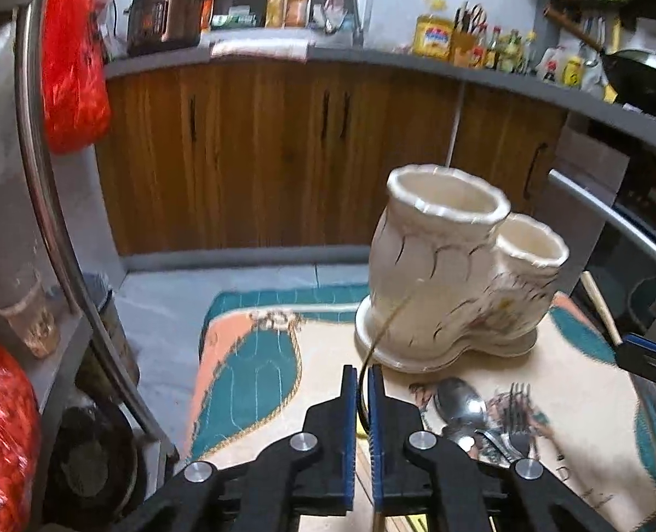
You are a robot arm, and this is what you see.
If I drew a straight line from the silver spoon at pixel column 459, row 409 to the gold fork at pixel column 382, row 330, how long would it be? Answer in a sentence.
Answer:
The silver spoon at pixel column 459, row 409 and the gold fork at pixel column 382, row 330 are 8.8 centimetres apart.
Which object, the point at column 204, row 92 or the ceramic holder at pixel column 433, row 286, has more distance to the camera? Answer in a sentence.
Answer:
From the camera's viewpoint, the farther of the point at column 204, row 92 and the ceramic holder at pixel column 433, row 286 is the point at column 204, row 92.
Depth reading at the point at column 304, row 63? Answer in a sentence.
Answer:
The z-distance from the camera to the point at column 304, row 63 is 85.6 centimetres.
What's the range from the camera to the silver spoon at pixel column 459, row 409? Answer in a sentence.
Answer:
The range from the camera to the silver spoon at pixel column 459, row 409 is 22.7 centimetres.
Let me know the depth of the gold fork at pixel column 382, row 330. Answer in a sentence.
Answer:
The camera is separated from the gold fork at pixel column 382, row 330 by 26.3 centimetres.
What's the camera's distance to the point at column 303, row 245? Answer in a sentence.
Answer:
The point at column 303, row 245 has a depth from the camera of 122.2 centimetres.
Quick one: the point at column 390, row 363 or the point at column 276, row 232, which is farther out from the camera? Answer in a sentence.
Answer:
Given the point at column 276, row 232 and the point at column 390, row 363, the farther one from the lens is the point at column 276, row 232.
